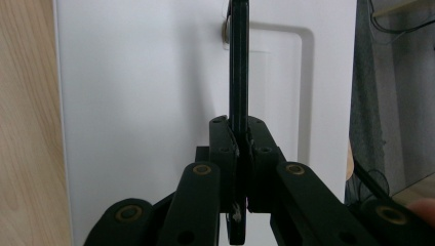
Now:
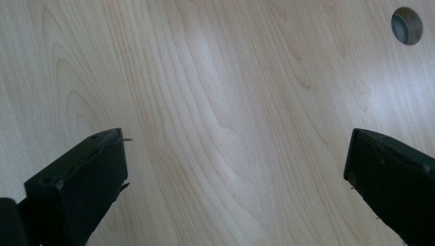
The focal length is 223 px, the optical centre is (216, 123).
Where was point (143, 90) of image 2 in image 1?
[42, 97]
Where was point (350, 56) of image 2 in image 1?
hidden
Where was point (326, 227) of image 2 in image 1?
hidden
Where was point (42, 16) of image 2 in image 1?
out of view
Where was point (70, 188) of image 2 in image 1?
on the gripper
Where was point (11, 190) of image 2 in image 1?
out of view
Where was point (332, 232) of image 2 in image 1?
hidden
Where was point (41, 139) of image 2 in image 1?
out of view
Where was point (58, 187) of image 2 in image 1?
on the gripper
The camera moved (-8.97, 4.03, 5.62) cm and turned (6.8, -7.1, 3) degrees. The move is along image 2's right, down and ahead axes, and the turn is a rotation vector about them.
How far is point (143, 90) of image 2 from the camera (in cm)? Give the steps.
Same point in image 1: (42, 97)
Lens distortion: small
With the camera's turn undone = (42, 97) rotated by (-6.8, 7.1, -3) degrees = (83, 132)
Shift in x = 83 - 143 = -60 px
Pixels from centre = 83 - 216 = -133 px
Depth = (focal length · move right - pixels from centre · move ahead) / shift = (223 · (-8.97) - (-133) · 5.62) / (-60) = (-2000.31 - (-747.46)) / (-60) = -1252.85 / (-60) = 20.9 cm
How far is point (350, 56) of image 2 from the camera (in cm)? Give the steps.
Same point in image 1: hidden, so can't triangulate
Depth ≈ 25.5 cm
